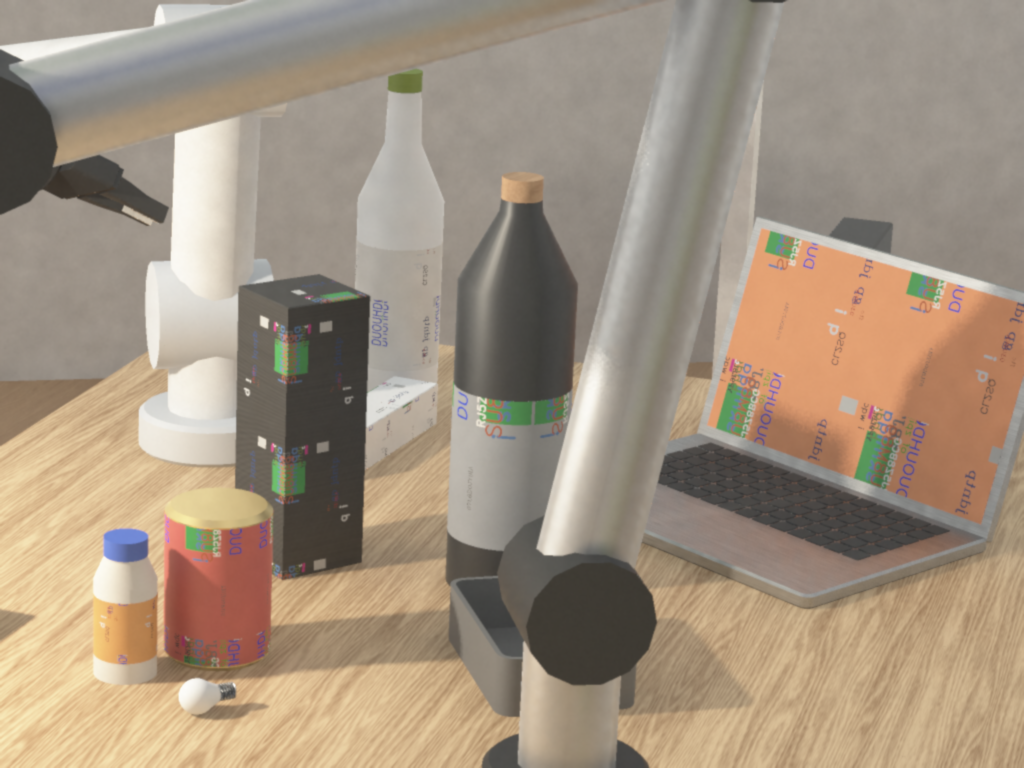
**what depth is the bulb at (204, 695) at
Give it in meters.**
1.83

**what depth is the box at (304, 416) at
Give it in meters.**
2.05

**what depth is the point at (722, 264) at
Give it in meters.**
3.83

